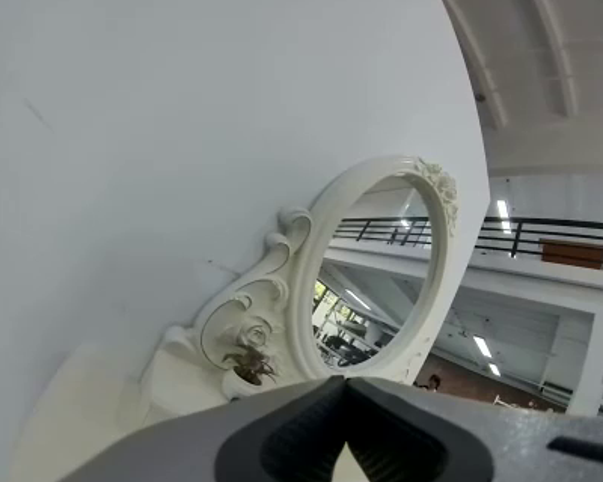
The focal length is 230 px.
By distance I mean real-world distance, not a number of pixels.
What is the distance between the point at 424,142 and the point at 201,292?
0.740 meters

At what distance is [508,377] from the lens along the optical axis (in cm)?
364.5

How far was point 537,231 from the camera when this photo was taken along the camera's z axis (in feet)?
7.207

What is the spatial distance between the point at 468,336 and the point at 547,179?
3.800 metres

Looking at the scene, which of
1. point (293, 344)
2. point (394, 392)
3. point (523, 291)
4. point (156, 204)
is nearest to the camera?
point (394, 392)

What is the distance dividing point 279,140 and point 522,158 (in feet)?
16.078

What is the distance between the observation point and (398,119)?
570 mm

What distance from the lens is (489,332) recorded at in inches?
125.63

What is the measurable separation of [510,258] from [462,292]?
3.189 feet

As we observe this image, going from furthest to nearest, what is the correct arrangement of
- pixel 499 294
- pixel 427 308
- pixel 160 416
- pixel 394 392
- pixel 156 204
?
pixel 499 294
pixel 427 308
pixel 156 204
pixel 160 416
pixel 394 392

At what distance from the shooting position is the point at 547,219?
6.875 ft

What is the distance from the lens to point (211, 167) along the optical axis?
0.374 meters

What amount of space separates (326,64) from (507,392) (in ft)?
24.001

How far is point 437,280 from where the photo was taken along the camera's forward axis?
664 millimetres

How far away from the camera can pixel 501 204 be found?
3925 millimetres

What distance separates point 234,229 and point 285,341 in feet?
0.755

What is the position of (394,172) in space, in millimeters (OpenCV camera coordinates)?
(219, -172, 511)

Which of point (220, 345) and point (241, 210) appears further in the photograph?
point (241, 210)

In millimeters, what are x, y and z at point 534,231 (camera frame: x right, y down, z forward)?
(3332, -246, 2242)

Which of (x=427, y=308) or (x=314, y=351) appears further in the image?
(x=427, y=308)

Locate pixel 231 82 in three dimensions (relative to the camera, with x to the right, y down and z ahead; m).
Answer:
(-0.133, -0.283, 0.369)

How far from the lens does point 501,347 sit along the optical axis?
313.9 cm

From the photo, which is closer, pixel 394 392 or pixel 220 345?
pixel 394 392
